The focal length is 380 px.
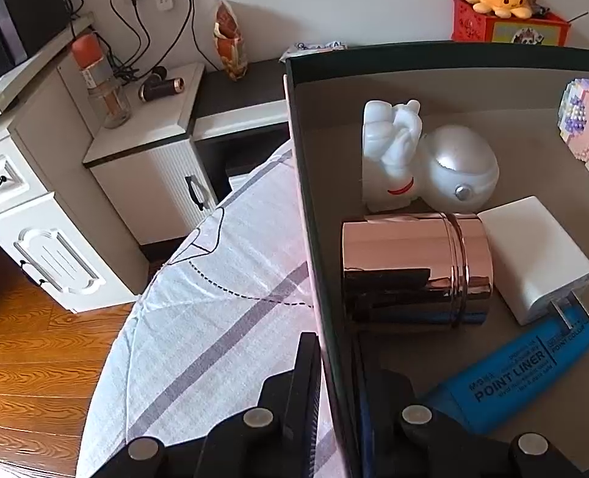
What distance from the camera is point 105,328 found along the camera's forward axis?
1.044m

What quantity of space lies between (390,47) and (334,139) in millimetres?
68

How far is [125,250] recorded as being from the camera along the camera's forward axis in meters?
1.026

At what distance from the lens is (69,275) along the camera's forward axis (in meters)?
0.932

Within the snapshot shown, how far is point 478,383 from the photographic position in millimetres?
115

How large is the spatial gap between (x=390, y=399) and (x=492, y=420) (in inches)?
2.32

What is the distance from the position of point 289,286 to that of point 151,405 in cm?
8.4

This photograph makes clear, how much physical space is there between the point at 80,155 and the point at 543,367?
1.002 metres

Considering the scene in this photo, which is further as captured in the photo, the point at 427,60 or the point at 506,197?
the point at 427,60

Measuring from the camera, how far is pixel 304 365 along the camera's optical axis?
0.097 meters

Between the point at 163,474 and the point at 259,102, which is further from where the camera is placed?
the point at 259,102

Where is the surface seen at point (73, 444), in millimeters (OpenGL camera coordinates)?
(-644, -568, -815)

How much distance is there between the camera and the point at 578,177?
0.184 m

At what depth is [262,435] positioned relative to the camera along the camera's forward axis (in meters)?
0.072

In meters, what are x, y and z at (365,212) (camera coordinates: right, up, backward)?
(0.036, 0.013, -0.187)

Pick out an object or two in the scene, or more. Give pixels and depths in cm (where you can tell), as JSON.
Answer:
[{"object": "pink box", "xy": [466, 53], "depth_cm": 20.4}, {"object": "rose-gold tin", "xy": [414, 273], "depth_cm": 11.8}, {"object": "white desk", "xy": [5, 188]}, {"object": "blue marker", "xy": [518, 370], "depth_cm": 11.5}, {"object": "white charger", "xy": [536, 255], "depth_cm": 13.2}]

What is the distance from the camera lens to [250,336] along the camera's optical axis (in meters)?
0.160

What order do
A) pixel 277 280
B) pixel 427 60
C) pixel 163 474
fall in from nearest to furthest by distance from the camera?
1. pixel 163 474
2. pixel 277 280
3. pixel 427 60
